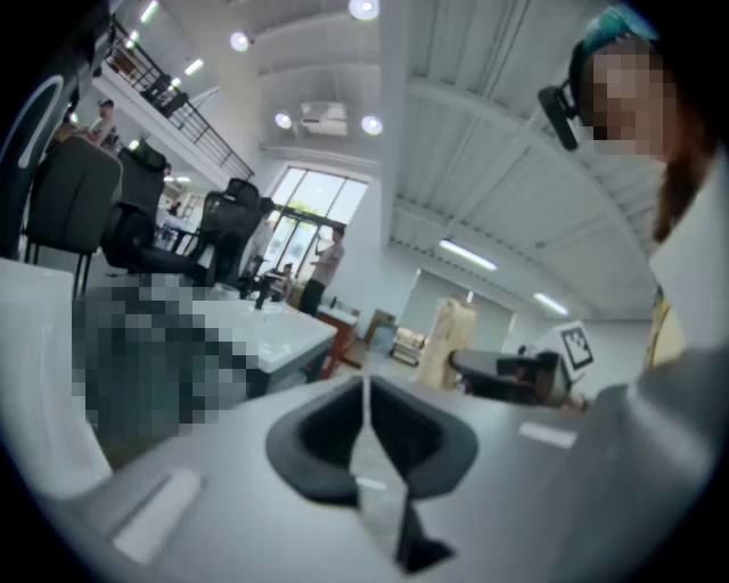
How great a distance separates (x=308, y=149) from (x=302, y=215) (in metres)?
2.22

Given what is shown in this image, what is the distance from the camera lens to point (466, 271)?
4.40 meters

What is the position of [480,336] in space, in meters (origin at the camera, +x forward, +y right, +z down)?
(4.396, 3.310, 1.329)

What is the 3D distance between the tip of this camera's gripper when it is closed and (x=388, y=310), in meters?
4.46

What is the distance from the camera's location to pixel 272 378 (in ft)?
1.28

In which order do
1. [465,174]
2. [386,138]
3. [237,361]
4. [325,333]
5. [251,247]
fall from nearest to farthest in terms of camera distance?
1. [237,361]
2. [325,333]
3. [251,247]
4. [386,138]
5. [465,174]

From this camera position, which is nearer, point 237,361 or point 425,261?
point 237,361

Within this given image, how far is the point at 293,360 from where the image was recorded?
49.3 cm

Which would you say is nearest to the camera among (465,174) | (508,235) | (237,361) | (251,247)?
(237,361)

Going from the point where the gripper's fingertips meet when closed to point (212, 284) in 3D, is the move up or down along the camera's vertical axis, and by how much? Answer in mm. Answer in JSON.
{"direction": "up", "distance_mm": 100}

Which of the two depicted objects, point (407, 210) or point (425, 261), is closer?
point (407, 210)

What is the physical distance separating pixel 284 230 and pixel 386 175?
165.02 inches

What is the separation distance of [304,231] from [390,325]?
3.70 meters

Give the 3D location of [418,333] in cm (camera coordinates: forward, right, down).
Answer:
(448.4, 141.2, 114.5)

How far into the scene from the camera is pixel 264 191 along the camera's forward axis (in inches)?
191.11

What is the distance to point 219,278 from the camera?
0.98 metres

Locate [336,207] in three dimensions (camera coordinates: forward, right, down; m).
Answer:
(4.916, -0.918, -2.557)

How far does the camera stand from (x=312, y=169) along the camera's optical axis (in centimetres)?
496.7

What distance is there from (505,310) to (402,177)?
485.1 centimetres

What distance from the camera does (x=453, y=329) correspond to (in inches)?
7.99

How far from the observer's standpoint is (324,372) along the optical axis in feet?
5.44

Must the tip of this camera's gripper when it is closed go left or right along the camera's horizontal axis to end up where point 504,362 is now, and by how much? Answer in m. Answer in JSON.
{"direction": "right", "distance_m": 0.141}

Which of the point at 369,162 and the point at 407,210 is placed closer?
the point at 407,210

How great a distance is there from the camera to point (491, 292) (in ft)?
14.31

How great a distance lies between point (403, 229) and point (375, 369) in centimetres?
294.5

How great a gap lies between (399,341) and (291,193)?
576.4cm

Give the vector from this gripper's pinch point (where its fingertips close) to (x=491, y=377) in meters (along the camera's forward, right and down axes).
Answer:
(0.039, 0.126, 0.040)
